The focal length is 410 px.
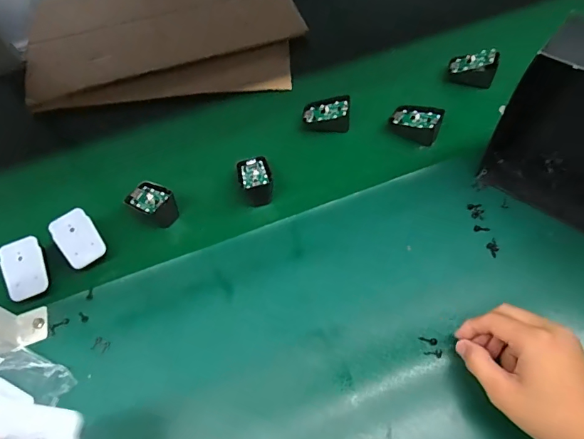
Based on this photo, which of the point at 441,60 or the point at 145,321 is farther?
the point at 441,60

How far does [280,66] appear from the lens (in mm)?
671

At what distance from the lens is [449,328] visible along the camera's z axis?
16.30 inches

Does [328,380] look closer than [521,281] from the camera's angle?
Yes

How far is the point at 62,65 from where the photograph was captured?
68.2 centimetres

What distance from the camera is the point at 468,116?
1.915 ft

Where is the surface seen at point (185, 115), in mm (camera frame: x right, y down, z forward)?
(-168, -165, 643)

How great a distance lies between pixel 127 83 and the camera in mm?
659

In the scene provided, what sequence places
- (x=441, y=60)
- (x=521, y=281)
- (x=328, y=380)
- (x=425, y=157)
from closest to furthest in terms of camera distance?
1. (x=328, y=380)
2. (x=521, y=281)
3. (x=425, y=157)
4. (x=441, y=60)

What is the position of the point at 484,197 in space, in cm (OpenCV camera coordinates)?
(23.7, -2.8, 50.1)

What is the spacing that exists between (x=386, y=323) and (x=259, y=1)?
0.625 metres

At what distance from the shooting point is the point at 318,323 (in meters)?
0.433

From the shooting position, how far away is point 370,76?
652 mm

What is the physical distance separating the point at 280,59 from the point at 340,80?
110 mm

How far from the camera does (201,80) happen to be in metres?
0.659

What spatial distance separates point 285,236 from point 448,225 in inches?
7.64

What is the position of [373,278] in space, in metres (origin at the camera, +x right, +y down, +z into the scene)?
(0.092, 0.067, 0.462)

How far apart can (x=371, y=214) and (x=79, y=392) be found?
0.371 m

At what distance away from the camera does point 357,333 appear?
0.425m

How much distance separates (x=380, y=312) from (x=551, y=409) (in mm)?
173

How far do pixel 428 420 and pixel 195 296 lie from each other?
0.267m

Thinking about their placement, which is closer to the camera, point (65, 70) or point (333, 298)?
point (333, 298)

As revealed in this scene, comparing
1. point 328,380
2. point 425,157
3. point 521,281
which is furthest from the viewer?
point 425,157
